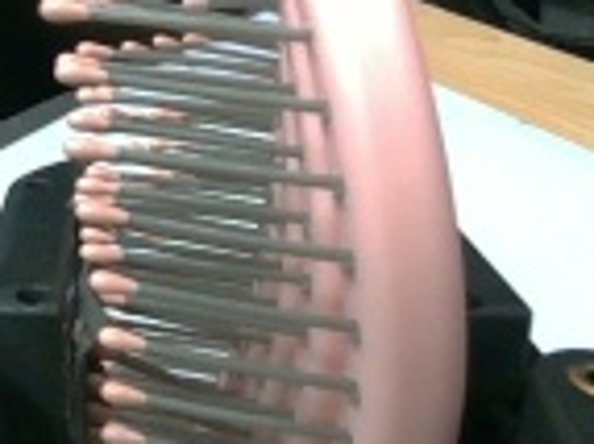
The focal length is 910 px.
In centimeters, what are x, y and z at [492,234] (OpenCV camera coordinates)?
(8.5, 0.5, 43.3)

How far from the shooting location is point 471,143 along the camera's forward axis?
485 mm

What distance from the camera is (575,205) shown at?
44.5 cm

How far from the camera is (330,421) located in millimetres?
74

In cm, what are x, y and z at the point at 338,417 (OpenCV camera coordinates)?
(0.3, 1.5, 7.4)

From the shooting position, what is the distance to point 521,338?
0.082 meters

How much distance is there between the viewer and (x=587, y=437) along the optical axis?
7.1 cm

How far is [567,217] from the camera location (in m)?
0.440

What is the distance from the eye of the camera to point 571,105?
1.758 ft

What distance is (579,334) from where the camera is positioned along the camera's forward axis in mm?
387

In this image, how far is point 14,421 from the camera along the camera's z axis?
0.076 m
